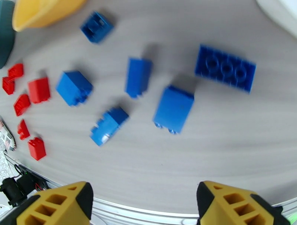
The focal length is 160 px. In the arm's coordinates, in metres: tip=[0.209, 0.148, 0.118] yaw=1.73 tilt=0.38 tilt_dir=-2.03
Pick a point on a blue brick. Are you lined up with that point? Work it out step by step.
Blue brick: pixel (174, 109)
Spot straight below the gripper: (176, 132)
Offset right in the picture ≈ 0.001 m
Offset up in the picture ≈ 0.036 m
Picture right, in the arm's axes = (cos(yaw), sin(yaw)) = (cos(1.73), sin(1.73)) = (-0.159, 0.987)
Picture up, in the arm's axes = (-sin(yaw), cos(yaw)) = (-0.987, -0.159)
Move = offset right × picture right + offset up × picture up = 0.001 × (-0.159, 0.987) + 0.036 × (-0.987, -0.159) = (-0.036, -0.005) m
Target = tip + move = (0.209, 0.148) + (-0.036, -0.005) = (0.173, 0.143) m
Distance to move = √((-0.036)² + (-0.005)²) = 0.036 m
Lined up (within 0.02 m)? 0.036 ≥ 0.02, so no
